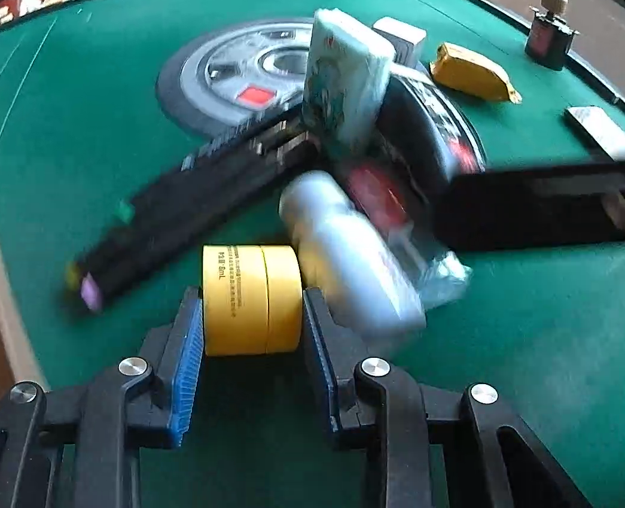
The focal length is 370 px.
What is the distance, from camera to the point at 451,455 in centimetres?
7.4

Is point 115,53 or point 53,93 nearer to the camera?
point 53,93

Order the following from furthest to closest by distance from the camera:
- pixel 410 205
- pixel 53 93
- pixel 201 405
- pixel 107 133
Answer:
pixel 53 93 > pixel 107 133 > pixel 410 205 > pixel 201 405

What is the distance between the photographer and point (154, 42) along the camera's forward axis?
0.981 ft

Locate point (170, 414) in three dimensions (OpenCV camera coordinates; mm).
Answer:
(-28, 35, 69)

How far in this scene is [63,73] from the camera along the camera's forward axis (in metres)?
0.265

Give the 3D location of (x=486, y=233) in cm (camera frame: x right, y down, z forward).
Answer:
(3.5, -0.3, 6.9)

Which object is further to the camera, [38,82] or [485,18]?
[485,18]

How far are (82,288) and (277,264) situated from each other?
3.46 inches

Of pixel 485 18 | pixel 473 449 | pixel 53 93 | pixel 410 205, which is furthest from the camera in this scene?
pixel 485 18

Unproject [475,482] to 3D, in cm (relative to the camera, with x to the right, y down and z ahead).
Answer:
(3.4, 4.5, 5.8)

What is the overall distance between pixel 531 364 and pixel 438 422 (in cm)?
10.7

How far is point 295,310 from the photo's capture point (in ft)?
0.383

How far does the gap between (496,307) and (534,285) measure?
0.105 feet

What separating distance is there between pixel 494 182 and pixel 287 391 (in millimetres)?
106

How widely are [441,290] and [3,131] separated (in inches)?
13.03

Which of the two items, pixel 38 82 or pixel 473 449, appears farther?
pixel 38 82

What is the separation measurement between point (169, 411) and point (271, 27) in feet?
1.191

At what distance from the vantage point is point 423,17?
38.1 cm

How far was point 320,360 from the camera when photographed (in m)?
0.089

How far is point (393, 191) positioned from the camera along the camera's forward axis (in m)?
0.165

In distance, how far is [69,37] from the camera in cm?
31.8

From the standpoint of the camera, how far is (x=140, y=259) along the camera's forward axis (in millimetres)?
147
